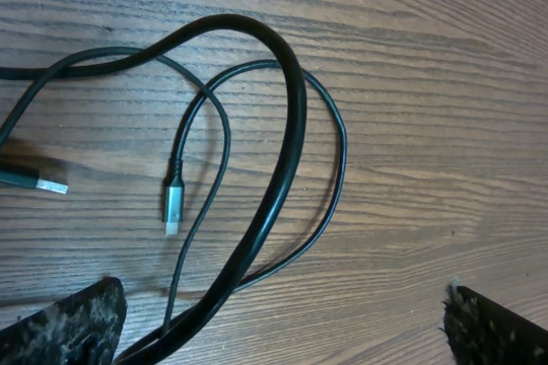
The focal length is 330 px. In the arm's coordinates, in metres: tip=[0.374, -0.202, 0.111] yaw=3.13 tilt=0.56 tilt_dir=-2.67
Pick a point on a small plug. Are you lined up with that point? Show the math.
Small plug: at (173, 213)
Going straight down, the gripper lands at: (191, 203)
Gap right in the picture ≈ -0.012 m
Gap up in the picture ≈ -0.003 m
Picture right, in the arm's axes = (cos(yaw), sin(yaw)) = (cos(3.13), sin(3.13)) = (-1.000, 0.012)
Picture up, in the arm's axes = (-sin(yaw), cos(yaw)) = (-0.012, -1.000)
Move = gap right * picture right + gap up * picture up = -0.012 * (-1.000, 0.012) + (-0.003) * (-0.012, -1.000) = (0.012, 0.003) m
Goal = tip + move = (0.374, -0.202) + (0.012, 0.003) = (0.386, -0.199) m
Distance to move = sqrt(0.012^2 + 0.003^2) = 0.012 m
Lined up (within 0.02 m)? 0.012 < 0.02, so yes
